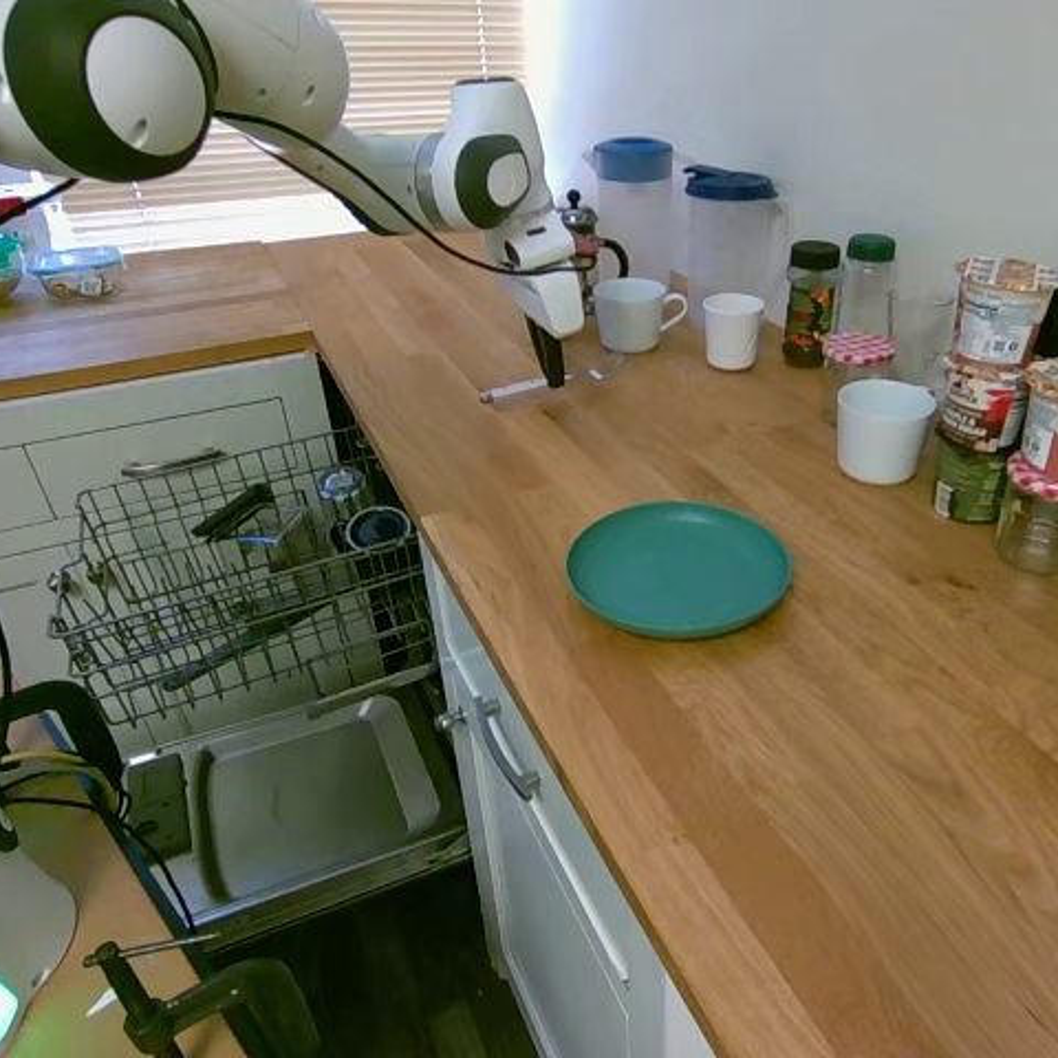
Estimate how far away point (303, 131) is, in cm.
64.1
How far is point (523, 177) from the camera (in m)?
0.858
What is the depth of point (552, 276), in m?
0.910
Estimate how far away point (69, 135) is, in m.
0.452
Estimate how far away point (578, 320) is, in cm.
93.9
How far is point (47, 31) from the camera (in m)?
0.429
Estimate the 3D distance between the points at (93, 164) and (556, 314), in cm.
50.1
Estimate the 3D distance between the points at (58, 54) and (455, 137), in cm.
41.8
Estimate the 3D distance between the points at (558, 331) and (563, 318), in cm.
1.6
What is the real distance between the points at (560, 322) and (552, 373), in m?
0.131
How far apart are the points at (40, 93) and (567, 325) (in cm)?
54.4
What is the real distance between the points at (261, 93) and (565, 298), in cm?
38.0
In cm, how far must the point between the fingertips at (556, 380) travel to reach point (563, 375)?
1.6
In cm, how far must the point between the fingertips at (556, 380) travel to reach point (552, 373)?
2.3
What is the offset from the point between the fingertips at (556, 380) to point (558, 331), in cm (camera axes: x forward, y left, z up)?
-14.1, -1.8, 2.9
